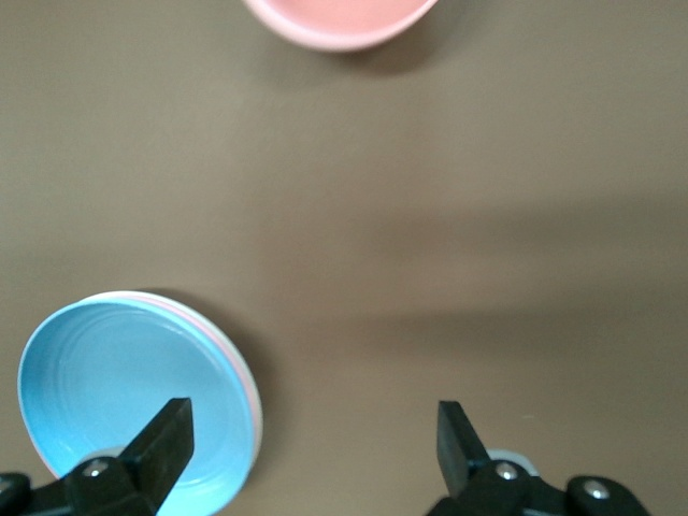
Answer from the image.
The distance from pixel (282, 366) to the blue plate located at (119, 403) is 14.3 centimetres.
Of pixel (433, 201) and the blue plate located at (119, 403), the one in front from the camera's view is pixel (433, 201).
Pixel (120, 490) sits 9.7 centimetres from the camera.
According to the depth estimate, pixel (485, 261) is 29.4 centimetres from the camera.
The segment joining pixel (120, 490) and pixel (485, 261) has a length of 25.4 centimetres.
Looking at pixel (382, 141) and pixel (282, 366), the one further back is pixel (282, 366).
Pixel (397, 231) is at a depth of 29.8 centimetres.
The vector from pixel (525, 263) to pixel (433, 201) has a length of 7.8 centimetres.
